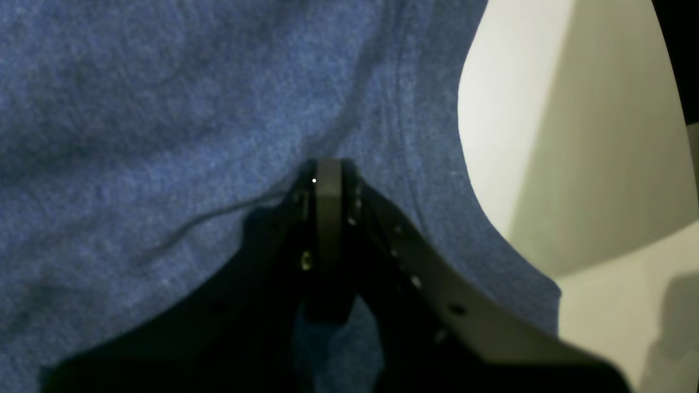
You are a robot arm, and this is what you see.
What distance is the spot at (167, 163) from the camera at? 10.5 cm
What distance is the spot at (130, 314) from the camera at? 10.0 cm
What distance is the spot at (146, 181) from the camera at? 10.3 cm
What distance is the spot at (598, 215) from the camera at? 15.7 cm
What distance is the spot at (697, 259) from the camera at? 18.0 cm
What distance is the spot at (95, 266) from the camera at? 9.9 cm
